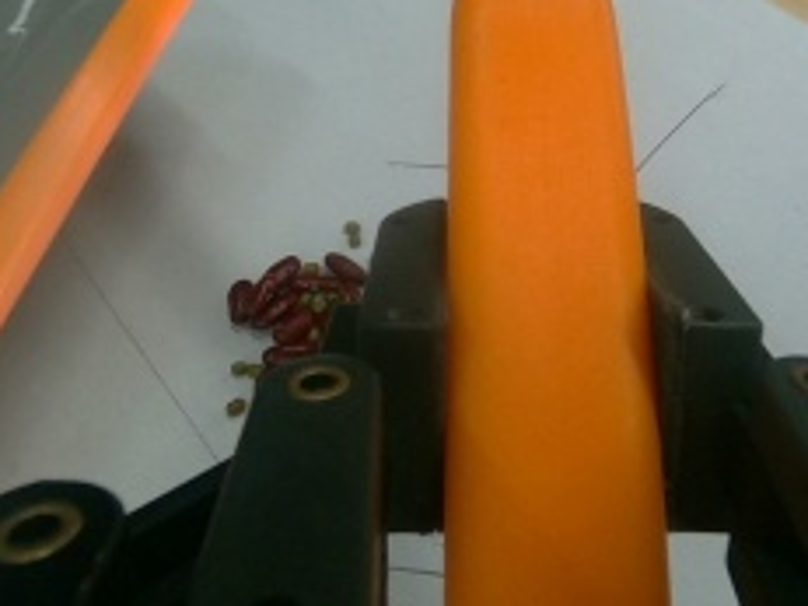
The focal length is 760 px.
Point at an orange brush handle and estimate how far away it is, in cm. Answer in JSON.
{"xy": [554, 516], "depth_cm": 7.3}
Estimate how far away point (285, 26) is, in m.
0.31
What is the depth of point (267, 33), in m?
0.31
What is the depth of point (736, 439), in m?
0.08
